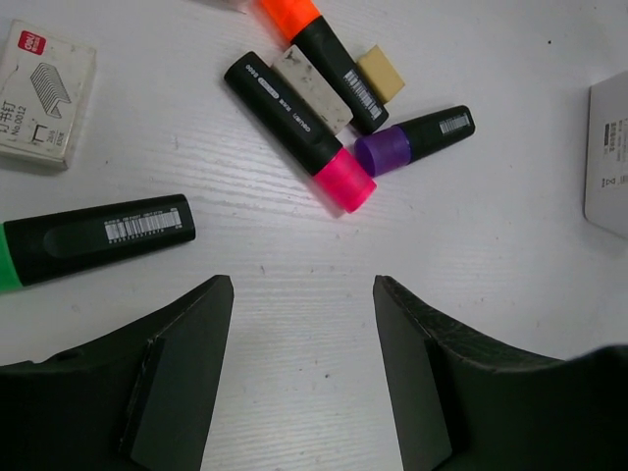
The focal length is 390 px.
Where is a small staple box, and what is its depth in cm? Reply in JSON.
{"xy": [44, 93], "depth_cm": 15.9}
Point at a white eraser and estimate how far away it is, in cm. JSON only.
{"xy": [312, 88], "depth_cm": 22.2}
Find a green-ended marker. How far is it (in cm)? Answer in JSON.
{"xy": [99, 236], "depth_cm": 16.5}
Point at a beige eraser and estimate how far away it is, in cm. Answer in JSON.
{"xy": [380, 75], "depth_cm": 24.4}
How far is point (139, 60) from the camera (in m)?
0.192
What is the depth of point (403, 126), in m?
0.247
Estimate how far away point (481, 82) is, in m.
0.305
